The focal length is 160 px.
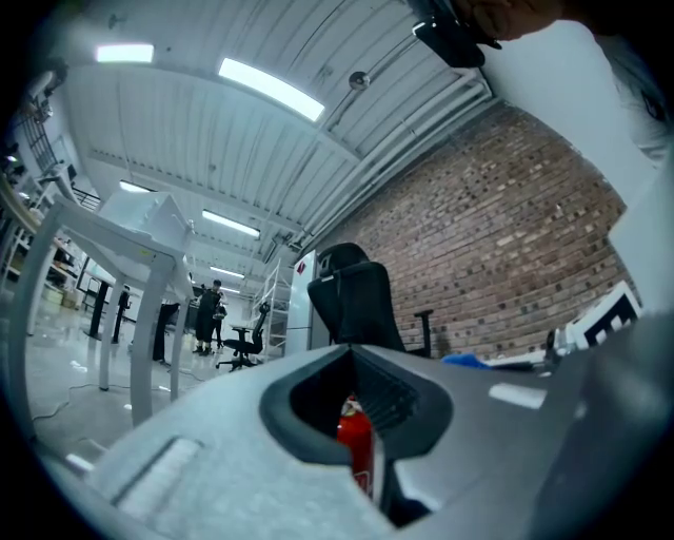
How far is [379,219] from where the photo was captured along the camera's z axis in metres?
1.864

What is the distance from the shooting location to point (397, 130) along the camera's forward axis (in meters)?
1.334

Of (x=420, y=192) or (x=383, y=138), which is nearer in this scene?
(x=420, y=192)

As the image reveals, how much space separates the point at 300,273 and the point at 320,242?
4.605 feet

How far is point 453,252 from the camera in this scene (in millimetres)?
1075

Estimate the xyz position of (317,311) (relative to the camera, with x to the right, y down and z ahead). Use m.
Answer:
(-0.151, 0.249, 0.891)

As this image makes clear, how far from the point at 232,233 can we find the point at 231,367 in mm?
2991

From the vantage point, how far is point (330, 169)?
2.152 meters

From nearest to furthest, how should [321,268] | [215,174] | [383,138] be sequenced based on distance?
[321,268], [383,138], [215,174]

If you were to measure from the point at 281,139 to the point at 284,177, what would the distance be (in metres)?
0.625

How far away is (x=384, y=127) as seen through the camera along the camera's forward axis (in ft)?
5.155

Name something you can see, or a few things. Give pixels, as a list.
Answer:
- red cylinder (356,448)
- brick wall (507,244)

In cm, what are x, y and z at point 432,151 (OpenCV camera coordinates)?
(100.8, -133.8, 142.3)

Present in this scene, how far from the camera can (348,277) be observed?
0.701 metres

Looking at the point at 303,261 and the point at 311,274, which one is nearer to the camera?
the point at 311,274

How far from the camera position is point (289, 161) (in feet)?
6.586

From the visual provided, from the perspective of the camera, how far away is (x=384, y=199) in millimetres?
1879

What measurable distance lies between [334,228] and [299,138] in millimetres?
1522
